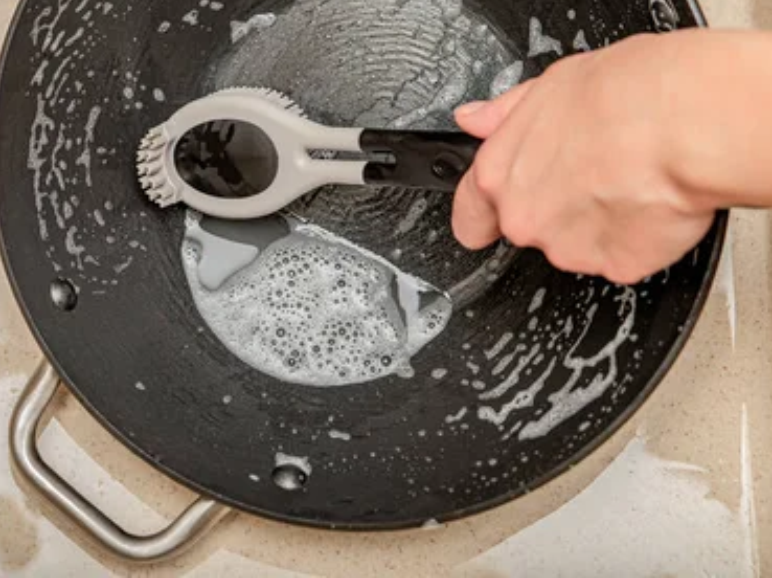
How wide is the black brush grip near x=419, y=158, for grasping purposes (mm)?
Width-wise, the black brush grip near x=419, y=158 comes in at 22 millimeters.

